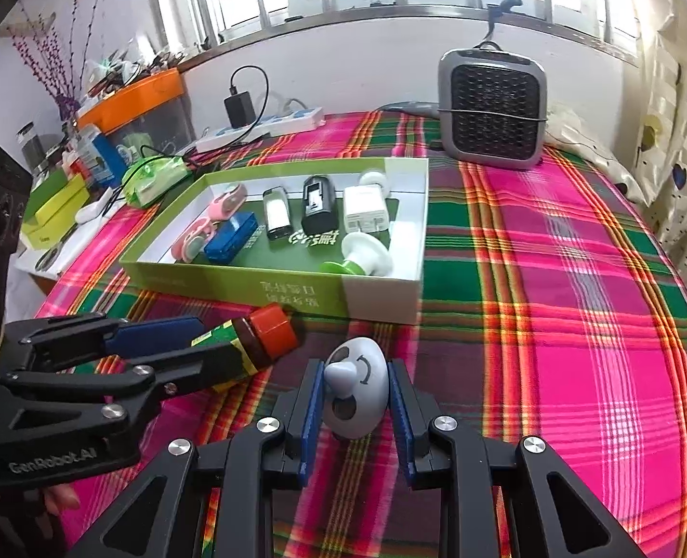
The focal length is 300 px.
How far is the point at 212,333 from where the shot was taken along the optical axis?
0.453 feet

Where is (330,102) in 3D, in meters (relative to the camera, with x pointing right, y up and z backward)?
(-0.028, 0.358, -0.524)

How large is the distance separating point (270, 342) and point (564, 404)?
15.5cm

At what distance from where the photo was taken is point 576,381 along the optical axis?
0.11 metres

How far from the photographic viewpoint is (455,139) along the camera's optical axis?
0.893ft

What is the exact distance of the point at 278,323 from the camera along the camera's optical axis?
14.9cm

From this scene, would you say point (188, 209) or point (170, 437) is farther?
point (188, 209)

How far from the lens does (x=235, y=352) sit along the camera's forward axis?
12.2cm

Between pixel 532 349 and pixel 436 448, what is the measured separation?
3.93 inches

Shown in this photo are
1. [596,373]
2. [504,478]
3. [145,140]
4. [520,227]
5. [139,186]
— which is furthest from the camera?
[145,140]

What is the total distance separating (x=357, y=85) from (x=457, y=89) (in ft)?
1.07

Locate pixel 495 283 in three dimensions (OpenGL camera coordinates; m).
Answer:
(0.095, -0.002, -0.169)

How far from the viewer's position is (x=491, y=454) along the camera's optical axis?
65 millimetres

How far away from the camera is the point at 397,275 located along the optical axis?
18.5 centimetres

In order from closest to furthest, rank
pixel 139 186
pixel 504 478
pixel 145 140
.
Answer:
pixel 504 478, pixel 139 186, pixel 145 140

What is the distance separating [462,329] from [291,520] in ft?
0.43

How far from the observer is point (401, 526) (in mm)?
88

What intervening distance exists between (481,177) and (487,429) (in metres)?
0.24

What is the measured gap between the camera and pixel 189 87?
21.47 inches

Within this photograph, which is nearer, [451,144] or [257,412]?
[257,412]

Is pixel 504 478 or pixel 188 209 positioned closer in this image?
pixel 504 478

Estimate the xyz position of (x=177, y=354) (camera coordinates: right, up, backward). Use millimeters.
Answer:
(-67, -29, -103)

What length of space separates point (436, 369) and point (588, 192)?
0.28 meters
